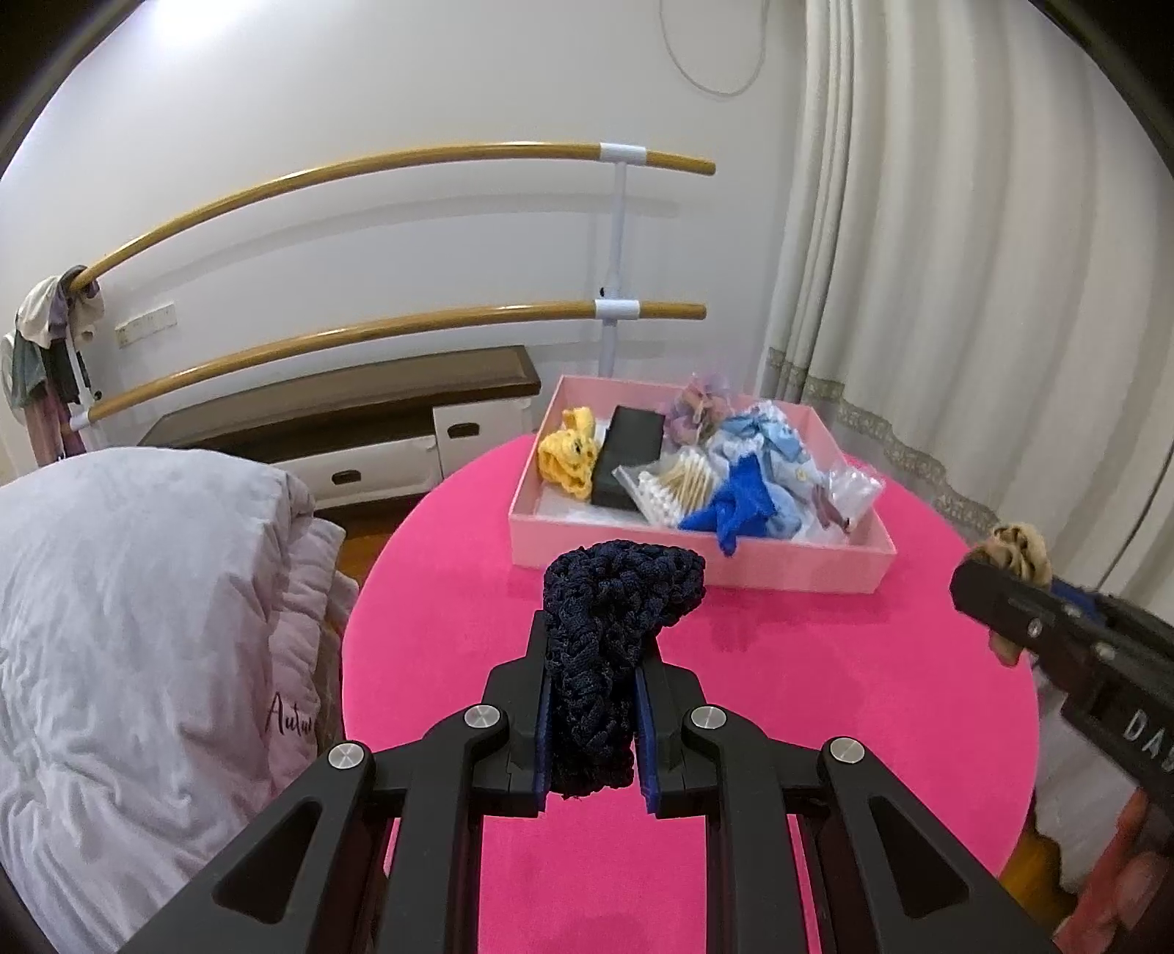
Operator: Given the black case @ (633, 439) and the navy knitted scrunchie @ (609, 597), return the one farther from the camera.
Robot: That's the black case.
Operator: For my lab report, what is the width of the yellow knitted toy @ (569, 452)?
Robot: 2.2 inches
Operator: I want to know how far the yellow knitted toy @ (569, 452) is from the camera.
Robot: It's roughly 16.4 inches from the lens.
